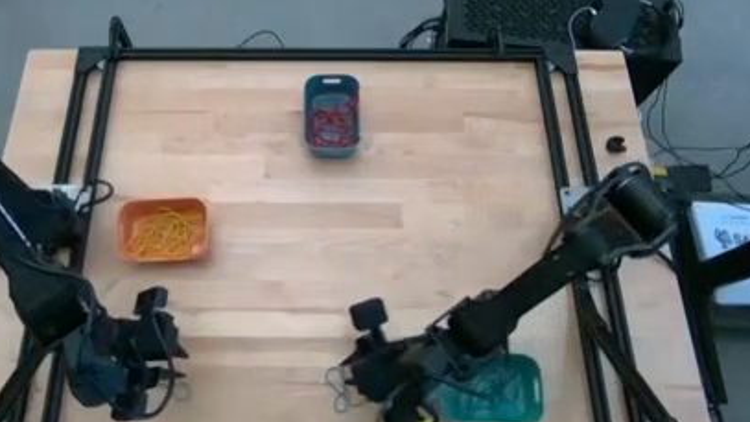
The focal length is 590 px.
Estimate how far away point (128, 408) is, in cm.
75.6
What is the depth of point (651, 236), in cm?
65.7
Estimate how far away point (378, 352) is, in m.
0.803
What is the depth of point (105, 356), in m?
0.693
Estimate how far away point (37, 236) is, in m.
0.902
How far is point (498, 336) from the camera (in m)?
0.718
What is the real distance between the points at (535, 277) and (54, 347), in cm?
57.7
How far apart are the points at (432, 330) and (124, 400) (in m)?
0.412
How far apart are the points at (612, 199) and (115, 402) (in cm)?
67.7
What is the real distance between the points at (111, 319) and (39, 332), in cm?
9.0
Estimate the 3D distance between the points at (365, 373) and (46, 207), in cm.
52.8
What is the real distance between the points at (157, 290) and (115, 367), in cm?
17.4
